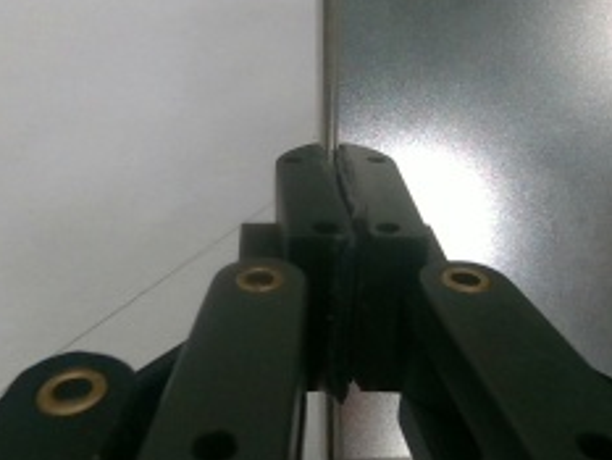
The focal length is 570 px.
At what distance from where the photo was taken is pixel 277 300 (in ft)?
0.242

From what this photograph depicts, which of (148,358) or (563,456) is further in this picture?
(148,358)

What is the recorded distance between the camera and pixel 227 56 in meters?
0.269

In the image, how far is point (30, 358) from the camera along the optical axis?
0.178 meters

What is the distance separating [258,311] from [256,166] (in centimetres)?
16.7

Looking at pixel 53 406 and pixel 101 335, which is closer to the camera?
pixel 53 406

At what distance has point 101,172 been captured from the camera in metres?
0.223

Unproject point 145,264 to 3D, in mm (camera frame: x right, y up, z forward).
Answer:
(-57, -12, 203)

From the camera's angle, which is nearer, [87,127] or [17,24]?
[87,127]

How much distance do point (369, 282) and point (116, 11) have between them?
0.810 feet

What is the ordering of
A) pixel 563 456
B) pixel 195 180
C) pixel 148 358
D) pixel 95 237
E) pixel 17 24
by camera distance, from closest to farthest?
pixel 563 456 < pixel 148 358 < pixel 95 237 < pixel 195 180 < pixel 17 24

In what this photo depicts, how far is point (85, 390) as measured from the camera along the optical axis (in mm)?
60

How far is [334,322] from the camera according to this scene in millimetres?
85

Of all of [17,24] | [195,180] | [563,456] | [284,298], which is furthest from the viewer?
[17,24]

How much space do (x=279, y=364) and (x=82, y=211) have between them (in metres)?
0.171

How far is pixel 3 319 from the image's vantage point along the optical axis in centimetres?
18.4

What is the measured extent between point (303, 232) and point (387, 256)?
0.043 ft

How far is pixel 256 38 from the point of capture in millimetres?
279

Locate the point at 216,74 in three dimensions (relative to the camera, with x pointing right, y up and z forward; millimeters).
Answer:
(-41, 71, 262)

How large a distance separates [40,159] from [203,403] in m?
0.197

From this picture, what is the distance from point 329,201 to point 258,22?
0.709 feet

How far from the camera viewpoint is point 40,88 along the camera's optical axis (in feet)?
0.797

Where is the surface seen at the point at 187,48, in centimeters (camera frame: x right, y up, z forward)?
(-5.6, 8.5, 26.9)
